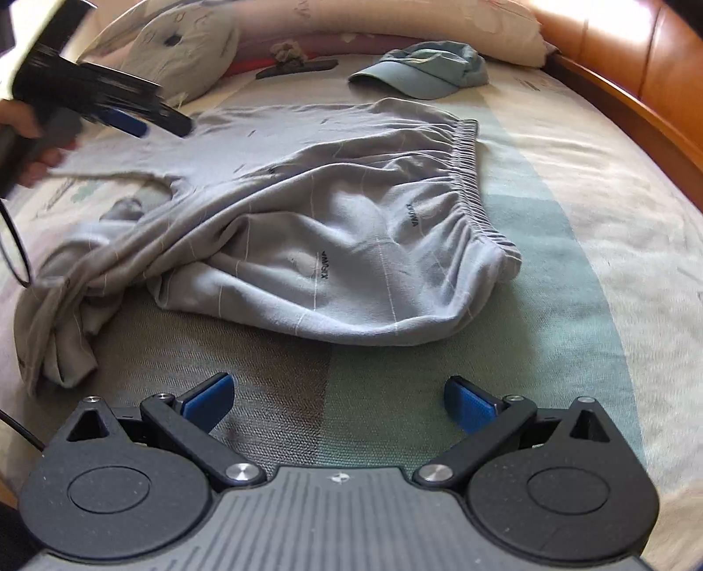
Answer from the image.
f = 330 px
How far away from the viewer does the point at (180, 64) sit?
About 454 millimetres
How far away from the viewer does the point at (551, 236) sit?
About 199 millimetres
How far away from the viewer does the point at (592, 245) sit?
About 190 millimetres
How far away from the viewer does the point at (410, 190) sit?
About 220 millimetres
How far away from the viewer does the point at (411, 111) sit?
About 329 millimetres
How far away from the viewer does the point at (156, 359) sit?
About 166 millimetres
Quick one: depth of the point at (194, 399)?
About 98 millimetres
